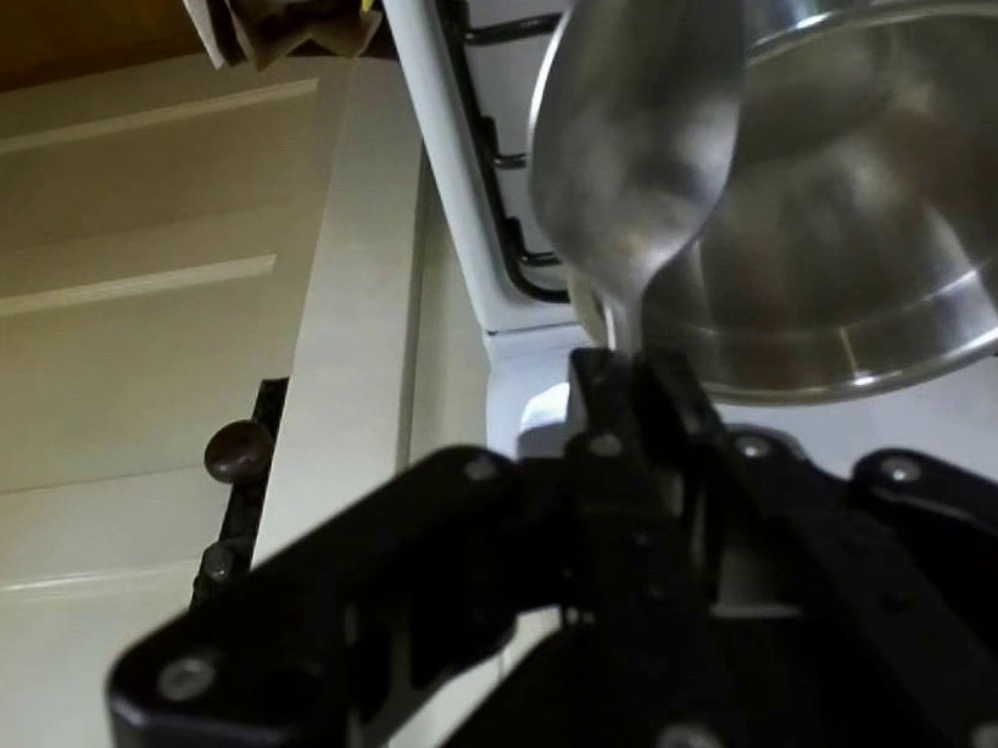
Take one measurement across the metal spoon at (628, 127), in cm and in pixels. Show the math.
Actual size ≈ 3.9 cm
Opposite edges: (532, 102), (731, 155)
Apparent size = √((731 − 532)² + (155 − 102)²) = 206 px
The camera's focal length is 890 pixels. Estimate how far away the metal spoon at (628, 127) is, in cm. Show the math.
Depth = focal length × actual size ÷ apparent size = 890 × 3.9 ÷ 206 = 16.8 cm
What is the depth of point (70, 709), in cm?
64.4
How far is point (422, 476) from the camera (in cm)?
11.9
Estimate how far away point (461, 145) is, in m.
0.394
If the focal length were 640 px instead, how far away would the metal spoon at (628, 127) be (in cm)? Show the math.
Depth = focal length × actual size ÷ apparent size = 640 × 3.9 ÷ 206 = 12.1 cm
